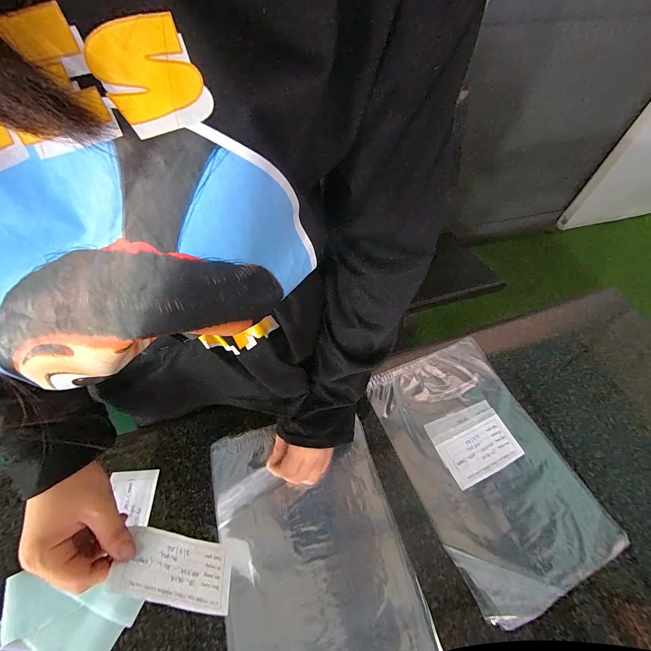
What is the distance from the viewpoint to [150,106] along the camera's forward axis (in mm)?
100

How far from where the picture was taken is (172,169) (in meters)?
0.10

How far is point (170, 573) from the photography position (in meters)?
0.26

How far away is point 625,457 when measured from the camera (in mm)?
403

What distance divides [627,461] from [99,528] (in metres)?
0.60

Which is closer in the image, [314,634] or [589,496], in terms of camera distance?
[314,634]

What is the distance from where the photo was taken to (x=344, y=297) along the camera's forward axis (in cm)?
31.8

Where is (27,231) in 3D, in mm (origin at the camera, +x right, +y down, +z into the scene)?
(-117, -37, 119)

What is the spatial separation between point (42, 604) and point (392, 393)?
1.505 feet

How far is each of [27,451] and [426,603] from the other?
399 mm

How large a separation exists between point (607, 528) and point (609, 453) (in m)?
0.10

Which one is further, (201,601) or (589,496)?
(589,496)

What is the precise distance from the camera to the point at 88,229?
123 millimetres

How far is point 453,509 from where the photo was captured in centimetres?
36.6

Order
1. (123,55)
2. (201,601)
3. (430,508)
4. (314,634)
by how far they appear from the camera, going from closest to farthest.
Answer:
(123,55) < (201,601) < (314,634) < (430,508)

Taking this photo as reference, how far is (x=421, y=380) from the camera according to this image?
45.8 centimetres

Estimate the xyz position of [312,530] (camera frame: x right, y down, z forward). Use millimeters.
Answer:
(-15, 247, 362)

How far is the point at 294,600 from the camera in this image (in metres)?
0.32

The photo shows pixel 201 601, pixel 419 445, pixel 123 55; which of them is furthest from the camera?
pixel 419 445

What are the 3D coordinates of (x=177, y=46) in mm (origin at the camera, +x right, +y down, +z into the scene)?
(-45, -85, 91)

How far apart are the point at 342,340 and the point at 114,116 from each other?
25.8 centimetres

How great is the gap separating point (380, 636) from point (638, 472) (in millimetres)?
384
